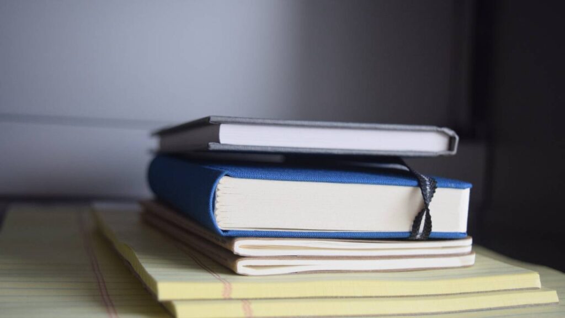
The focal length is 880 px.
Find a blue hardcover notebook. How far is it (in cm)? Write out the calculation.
Pixel: (304, 200)
Edges: (150, 186), (467, 211)
Size in the image = √((467 − 150)² + (211 − 186)²) = 318 px
True size ≈ 18.2 cm
Depth = focal length × true size / size in the image = 880 × 18.2 / 318 = 50.4 cm
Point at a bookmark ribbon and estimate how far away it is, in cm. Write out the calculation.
Pixel: (425, 211)
Edges: (422, 239), (423, 175)
Size in the image = √((423 − 422)² + (239 − 175)²) = 64 px
True size ≈ 3.8 cm
Depth = focal length × true size / size in the image = 880 × 3.8 / 64 = 52.2 cm
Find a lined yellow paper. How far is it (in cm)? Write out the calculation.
Pixel: (222, 283)
Edges: (117, 249), (538, 287)
Size in the image = √((538 − 117)² + (287 − 249)²) = 423 px
True size ≈ 23.5 cm
Depth = focal length × true size / size in the image = 880 × 23.5 / 423 = 48.9 cm
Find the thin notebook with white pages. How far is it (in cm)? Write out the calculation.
Pixel: (307, 136)
Edges: (155, 134), (456, 141)
Size in the image = √((456 − 155)² + (141 − 134)²) = 301 px
True size ≈ 17.6 cm
Depth = focal length × true size / size in the image = 880 × 17.6 / 301 = 51.5 cm
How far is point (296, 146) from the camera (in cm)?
50.7
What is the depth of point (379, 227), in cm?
51.3
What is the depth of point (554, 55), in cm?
66.2
